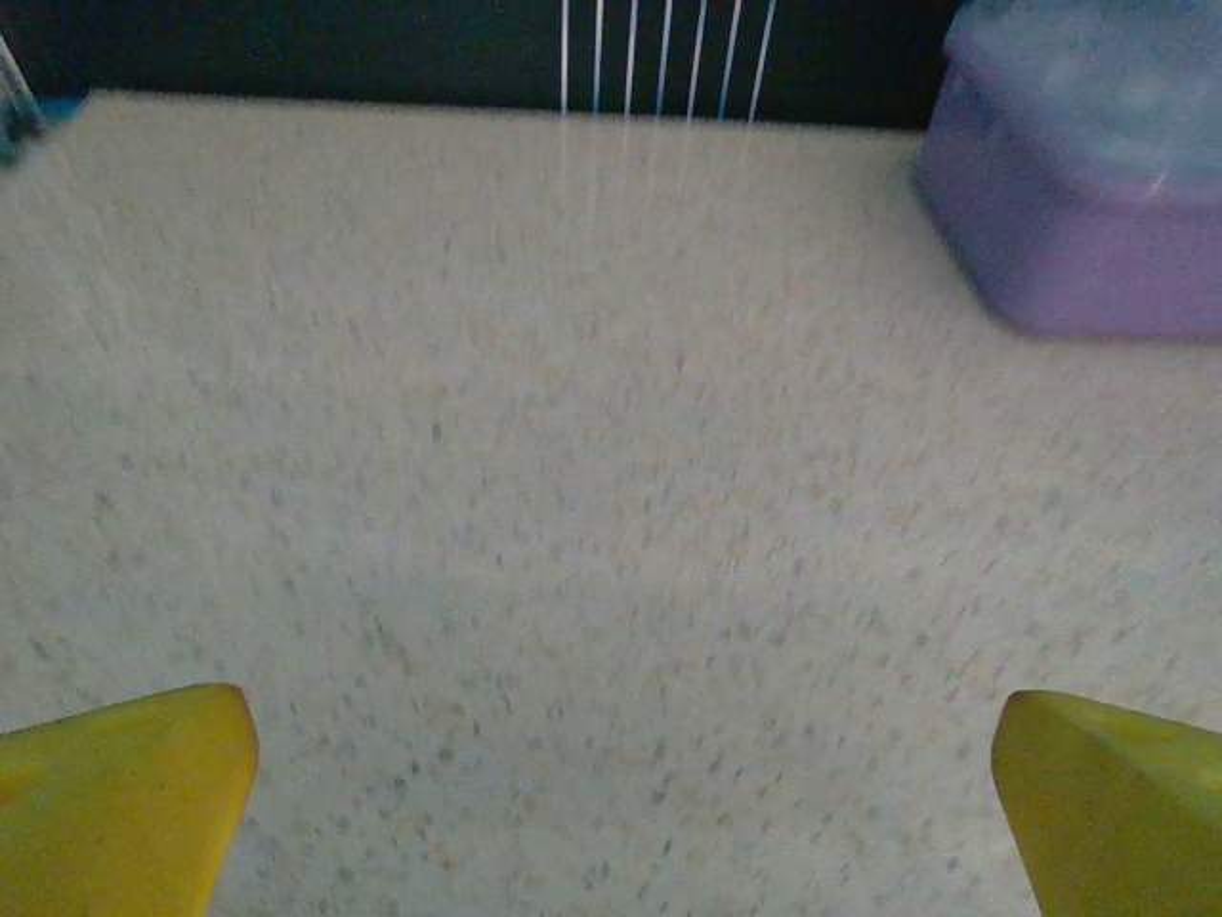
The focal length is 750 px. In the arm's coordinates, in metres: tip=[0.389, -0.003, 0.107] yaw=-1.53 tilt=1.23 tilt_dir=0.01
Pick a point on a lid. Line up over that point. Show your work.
Lid: pixel (1110, 81)
Going straight down, the gripper lands at: (589, 909)
Offset right in the picture ≈ 0.173 m
Offset up in the picture ≈ 0.238 m
Picture right, in the arm's axes = (cos(yaw), sin(yaw)) = (cos(-1.53), sin(-1.53)) = (0.041, -0.999)
Picture up, in the arm's axes = (-sin(yaw), cos(yaw)) = (0.999, 0.041)
Move = offset right × picture right + offset up × picture up = 0.173 × (0.041, -0.999) + 0.238 × (0.999, 0.041) = (0.245, -0.163) m
Target = tip + move = (0.389, -0.003) + (0.245, -0.163) = (0.634, -0.166) m
Length of the move = √(0.245² + (-0.163)²) = 0.294 m
Lined up before moving (within 0.02 m)? 0.294 ≥ 0.02, so no
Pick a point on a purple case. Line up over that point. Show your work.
Purple case: pixel (1072, 163)
Going straight down, the gripper lands at: (589, 909)
Offset right in the picture ≈ 0.159 m
Offset up in the picture ≈ 0.215 m
Picture right, in the arm's axes = (cos(yaw), sin(yaw)) = (cos(-1.53), sin(-1.53)) = (0.041, -0.999)
Picture up, in the arm's axes = (-sin(yaw), cos(yaw)) = (0.999, 0.041)
Move = offset right × picture right + offset up × picture up = 0.159 × (0.041, -0.999) + 0.215 × (0.999, 0.041) = (0.221, -0.150) m
Target = tip + move = (0.389, -0.003) + (0.221, -0.150) = (0.610, -0.153) m
Length of the move = √(0.221² + (-0.150)²) = 0.267 m
Lined up before moving (within 0.02 m)? 0.267 ≥ 0.02, so no
